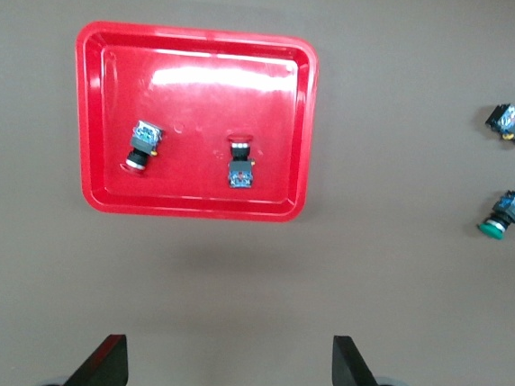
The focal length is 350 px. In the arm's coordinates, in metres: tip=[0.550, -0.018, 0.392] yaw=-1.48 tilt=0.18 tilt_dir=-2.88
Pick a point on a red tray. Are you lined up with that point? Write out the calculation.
Red tray: at (211, 86)
Where the gripper would land: (238, 189)
Offset right in the picture ≈ -0.037 m
Offset up in the picture ≈ 0.148 m
Picture right, in the arm's axes = (cos(yaw), sin(yaw)) = (cos(-1.48), sin(-1.48)) = (0.091, -0.996)
Picture up, in the arm's axes = (-sin(yaw), cos(yaw)) = (0.996, 0.091)
Move = offset right × picture right + offset up × picture up = -0.037 × (0.091, -0.996) + 0.148 × (0.996, 0.091) = (0.144, 0.050) m
Target = tip + move = (0.550, -0.018) + (0.144, 0.050) = (0.694, 0.032) m
Distance to move = √(0.144² + 0.050²) = 0.152 m
Lined up (within 0.02 m)? 0.152 ≥ 0.02, so no
